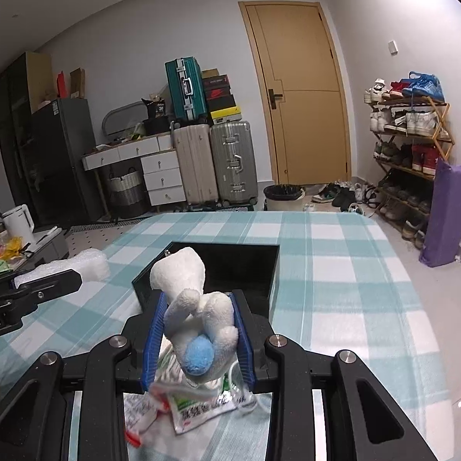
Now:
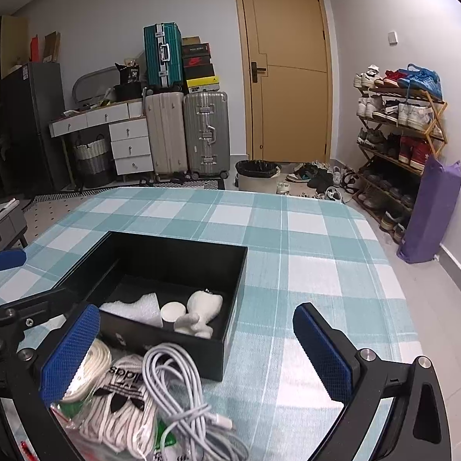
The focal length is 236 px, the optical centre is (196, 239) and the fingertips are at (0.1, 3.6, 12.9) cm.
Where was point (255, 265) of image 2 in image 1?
[286, 265]
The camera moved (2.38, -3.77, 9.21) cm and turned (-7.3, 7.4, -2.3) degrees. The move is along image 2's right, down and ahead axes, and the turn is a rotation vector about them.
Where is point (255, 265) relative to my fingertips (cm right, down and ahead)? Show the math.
In image 1: (286, 265)
Lens distortion: too large to triangulate
Depth by eye ≈ 33.1 cm
Right of the camera = (x − centre x) × depth ÷ focal length = (255 − 196) × 33.1 ÷ 236 = 8.3 cm
Down from the camera = (y − centre y) × depth ÷ focal length = (265 − 239) × 33.1 ÷ 236 = 3.6 cm
From the fingertips = (right, down, depth) − fingertips = (8.3, 3.6, 33.1) − (0.1, 3.6, 12.9) = (8.2, 0.0, 20.2) cm
Would the fingertips close on that exact spot? no
